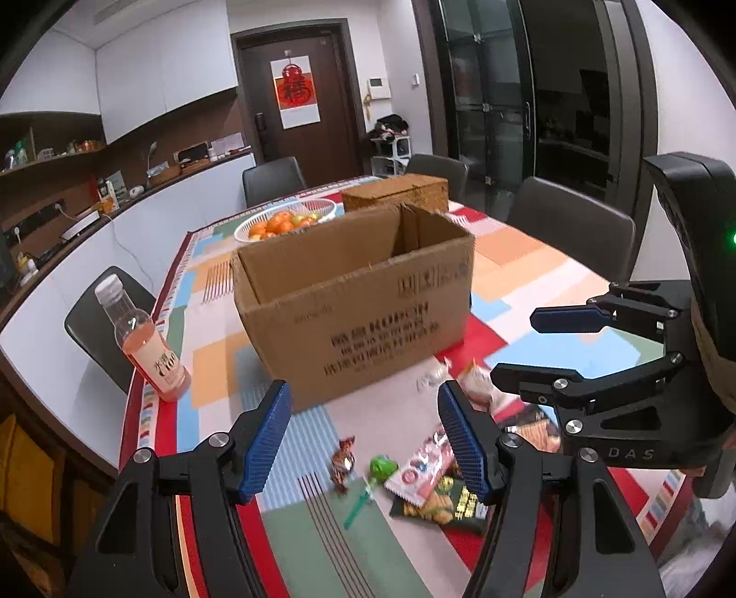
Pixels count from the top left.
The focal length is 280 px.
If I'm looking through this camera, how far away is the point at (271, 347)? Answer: It's about 233 millimetres away.
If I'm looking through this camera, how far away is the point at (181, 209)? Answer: It's about 1579 millimetres away.
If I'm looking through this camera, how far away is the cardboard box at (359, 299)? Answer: It's about 240 millimetres away.
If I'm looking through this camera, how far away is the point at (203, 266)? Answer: It's about 690 millimetres away.
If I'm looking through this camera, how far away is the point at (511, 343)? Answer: It's about 338 millimetres away.
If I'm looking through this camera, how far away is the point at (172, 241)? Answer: It's about 1654 millimetres away.
